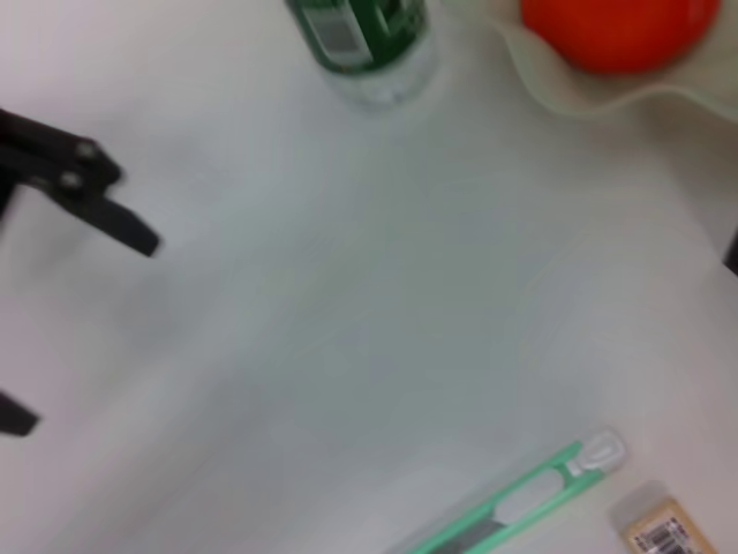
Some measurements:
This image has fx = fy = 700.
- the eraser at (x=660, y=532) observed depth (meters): 0.239
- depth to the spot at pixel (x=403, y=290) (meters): 0.307
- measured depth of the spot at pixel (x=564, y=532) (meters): 0.256
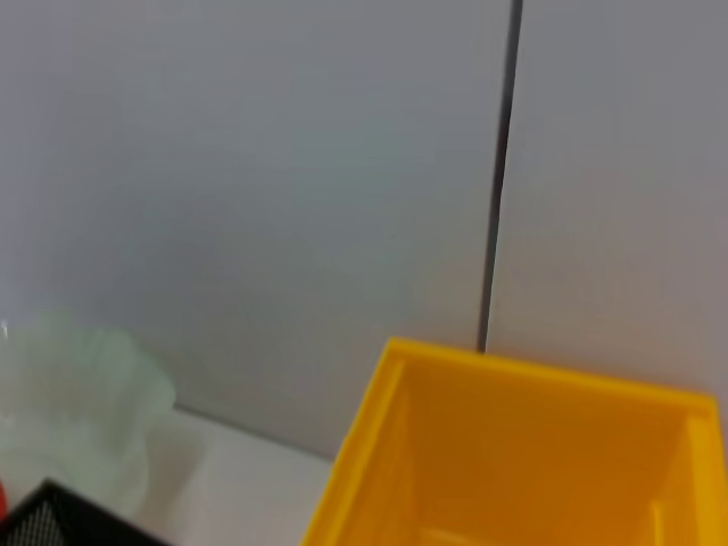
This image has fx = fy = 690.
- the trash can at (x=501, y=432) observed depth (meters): 0.332
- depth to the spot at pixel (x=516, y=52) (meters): 0.251
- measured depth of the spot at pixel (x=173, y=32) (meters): 0.303
